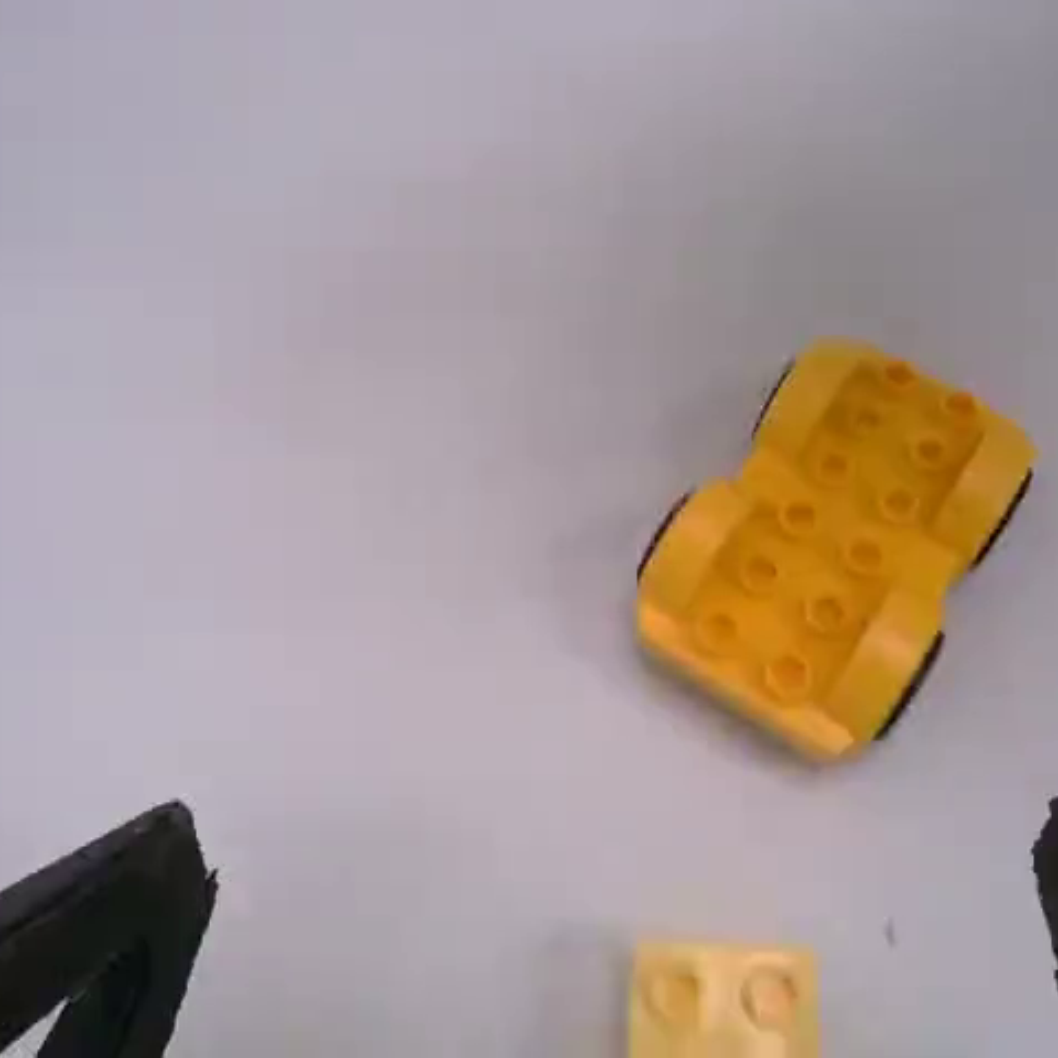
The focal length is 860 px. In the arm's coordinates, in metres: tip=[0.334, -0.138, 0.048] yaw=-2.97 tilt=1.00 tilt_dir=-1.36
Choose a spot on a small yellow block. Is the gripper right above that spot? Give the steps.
Small yellow block: pixel (706, 1001)
Going straight down, the gripper lands at: (653, 935)
Offset right in the picture ≈ 0.010 m
Offset up in the picture ≈ -0.012 m
Picture right, in the arm's axes = (cos(yaw), sin(yaw)) = (cos(-2.97), sin(-2.97)) = (-0.985, -0.171)
Picture up, in the arm's axes = (-sin(yaw), cos(yaw)) = (0.171, -0.985)
Move = offset right × picture right + offset up × picture up = 0.010 × (-0.985, -0.171) + (-0.012) × (0.171, -0.985) = (-0.012, 0.010) m
Target = tip + move = (0.334, -0.138) + (-0.012, 0.010) = (0.322, -0.128) m
Length of the move = √((-0.012)² + 0.010²) = 0.016 m
Lined up (within 0.02 m)? 0.016 < 0.02, so yes
